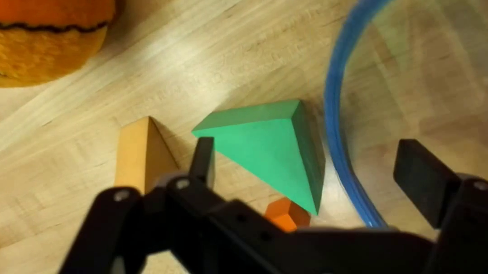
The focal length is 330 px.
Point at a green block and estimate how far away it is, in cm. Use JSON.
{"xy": [261, 132], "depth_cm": 21.3}
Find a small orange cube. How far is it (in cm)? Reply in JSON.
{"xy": [289, 216], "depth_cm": 24.1}
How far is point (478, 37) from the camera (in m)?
0.196
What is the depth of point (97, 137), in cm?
31.4
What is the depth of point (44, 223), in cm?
38.6
